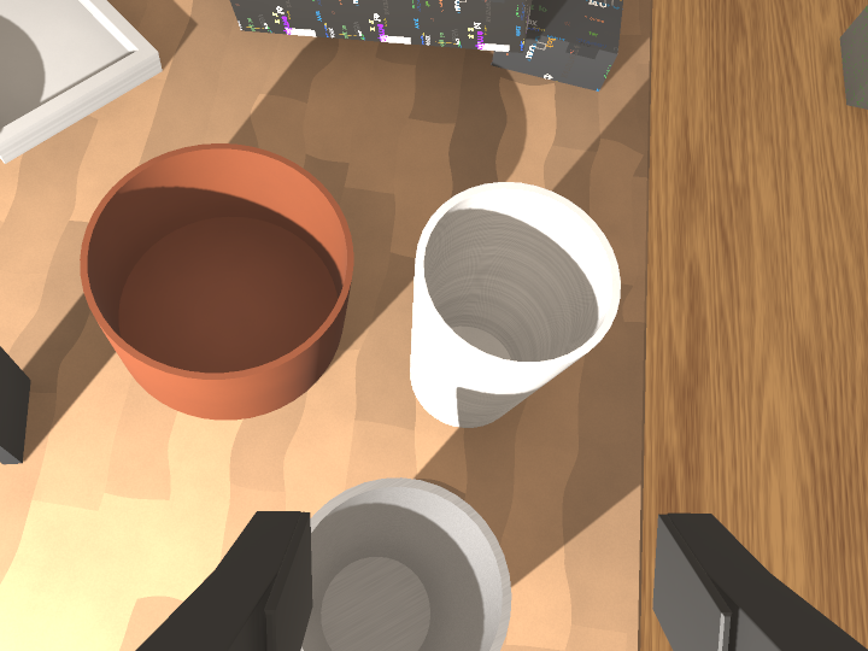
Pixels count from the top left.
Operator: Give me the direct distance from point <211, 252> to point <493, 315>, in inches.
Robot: 5
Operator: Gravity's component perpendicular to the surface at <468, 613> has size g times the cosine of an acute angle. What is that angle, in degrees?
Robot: 83
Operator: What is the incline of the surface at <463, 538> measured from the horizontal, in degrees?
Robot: 83
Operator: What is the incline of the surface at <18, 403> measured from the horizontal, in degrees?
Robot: 90
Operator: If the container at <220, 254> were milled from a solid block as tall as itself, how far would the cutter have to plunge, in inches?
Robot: 2
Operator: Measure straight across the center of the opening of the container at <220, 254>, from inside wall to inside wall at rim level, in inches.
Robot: 4
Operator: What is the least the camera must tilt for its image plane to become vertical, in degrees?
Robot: 65
